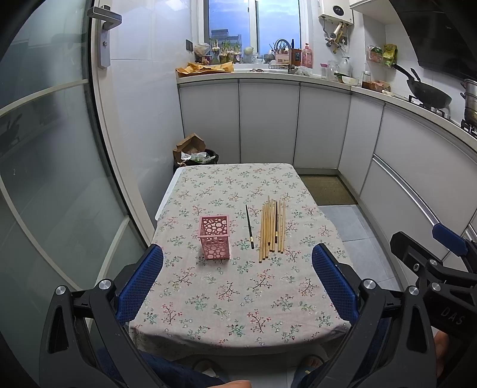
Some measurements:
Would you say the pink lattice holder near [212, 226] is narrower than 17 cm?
Yep
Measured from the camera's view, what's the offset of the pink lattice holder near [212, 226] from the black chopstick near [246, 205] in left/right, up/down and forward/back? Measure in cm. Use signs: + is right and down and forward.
(-9.9, 4.9, -17.6)
